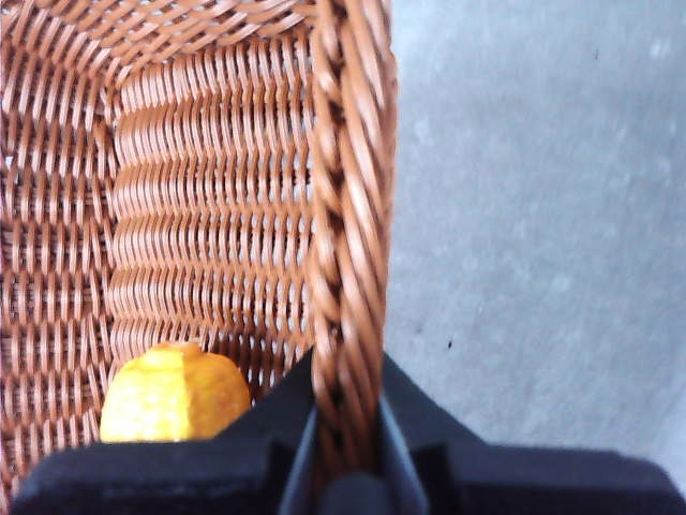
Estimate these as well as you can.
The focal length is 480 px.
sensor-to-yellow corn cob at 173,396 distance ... 5.7 inches.
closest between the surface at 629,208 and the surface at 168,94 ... The surface at 168,94.
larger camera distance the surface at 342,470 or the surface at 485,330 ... The surface at 485,330.
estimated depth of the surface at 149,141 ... 8.5 inches.
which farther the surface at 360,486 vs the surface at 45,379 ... The surface at 45,379.
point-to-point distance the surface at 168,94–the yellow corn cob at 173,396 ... 5.2 inches.
